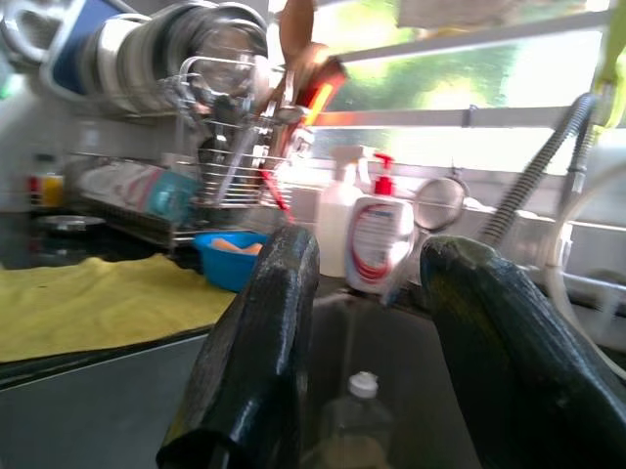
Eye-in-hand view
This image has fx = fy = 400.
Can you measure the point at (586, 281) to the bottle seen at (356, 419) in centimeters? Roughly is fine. A string stretched from the point at (586, 281) to the bottle seen at (356, 419) would measure 29 centimeters.
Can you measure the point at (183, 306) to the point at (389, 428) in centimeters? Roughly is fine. A string stretched from the point at (183, 306) to the point at (389, 428) would measure 28 centimeters.
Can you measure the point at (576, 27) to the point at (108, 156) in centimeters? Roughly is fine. A string stretched from the point at (576, 27) to the point at (108, 156) would measure 96 centimeters.
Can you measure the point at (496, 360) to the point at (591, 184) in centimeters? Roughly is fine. A string stretched from the point at (496, 360) to the point at (591, 184) would measure 43 centimeters.
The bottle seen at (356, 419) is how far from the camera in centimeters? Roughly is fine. Looking through the camera, the bottle seen at (356, 419) is about 43 centimeters away.
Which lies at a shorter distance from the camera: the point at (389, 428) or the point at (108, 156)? Out of the point at (389, 428) and the point at (108, 156), closest to the camera is the point at (389, 428).
